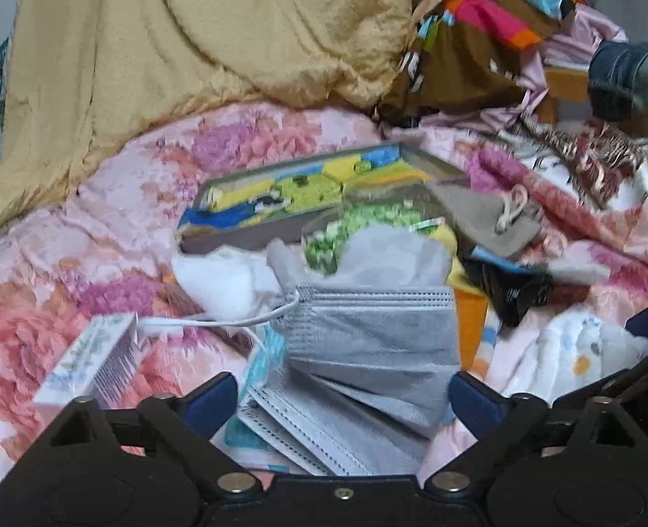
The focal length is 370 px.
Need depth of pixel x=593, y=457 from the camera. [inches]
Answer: 2.1in
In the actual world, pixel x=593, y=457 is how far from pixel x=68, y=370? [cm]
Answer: 30.4cm
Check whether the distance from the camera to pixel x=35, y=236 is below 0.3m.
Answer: no
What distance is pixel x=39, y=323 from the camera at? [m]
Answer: 0.262m
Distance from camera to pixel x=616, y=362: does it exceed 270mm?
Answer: no
